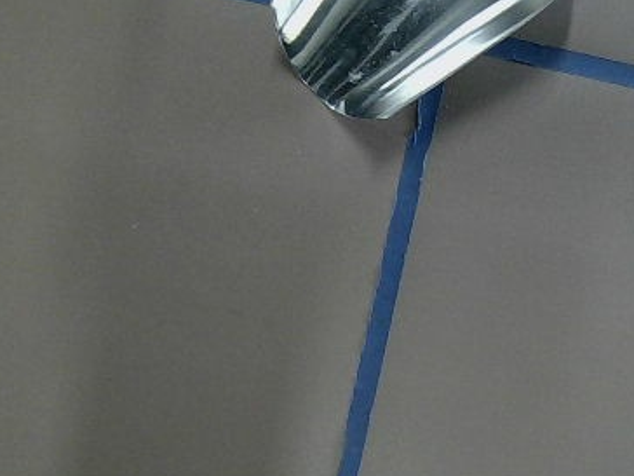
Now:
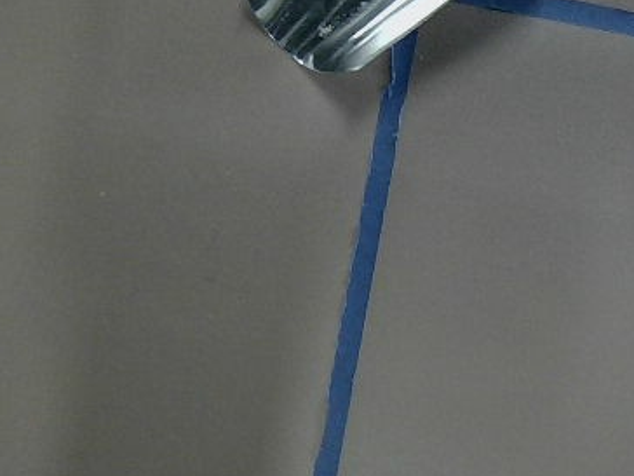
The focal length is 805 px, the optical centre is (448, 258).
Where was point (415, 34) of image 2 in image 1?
[444, 84]
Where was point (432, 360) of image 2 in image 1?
[447, 397]
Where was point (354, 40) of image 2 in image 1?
[385, 89]
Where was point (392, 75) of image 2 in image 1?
[418, 122]
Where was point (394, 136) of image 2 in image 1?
[418, 180]
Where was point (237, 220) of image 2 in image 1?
[264, 256]
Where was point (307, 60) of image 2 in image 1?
[338, 105]
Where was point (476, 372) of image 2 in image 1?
[489, 410]
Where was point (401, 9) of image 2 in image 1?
[431, 61]
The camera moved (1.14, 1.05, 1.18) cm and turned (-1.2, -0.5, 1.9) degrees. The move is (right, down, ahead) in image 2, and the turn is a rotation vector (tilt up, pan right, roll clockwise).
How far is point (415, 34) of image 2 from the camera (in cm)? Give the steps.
Match in image 1: (444, 84)
Lens distortion: small
With the camera's turn undone = (444, 84) rotated by (1.2, 0.5, -1.9) degrees = (445, 66)
Disparity in y = 66 − 34 = 32 px
Pixels from centre = 66 − 258 = -192 px
Depth = (focal length × move down − pixels from centre × move ahead) / disparity = (805 × 1.05 − (-192) × 1.18) / 32 = (845.25 − (-226.56)) / 32 = 1071.81 / 32 = 33.5 cm
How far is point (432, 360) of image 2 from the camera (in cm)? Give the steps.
Match in image 1: (447, 397)
Lens distortion: small
With the camera's turn undone = (447, 397) rotated by (1.2, 0.5, -1.9) degrees = (458, 380)
Disparity in x = 458 − 432 = 26 px
Pixels from centre = 458 − 448 = 10 px
Depth = (focal length × move right − pixels from centre × move ahead) / disparity = (805 × 1.14 − 10 × 1.18) / 26 = (917.7 − 11.8) / 26 = 905.9 / 26 = 34.8 cm
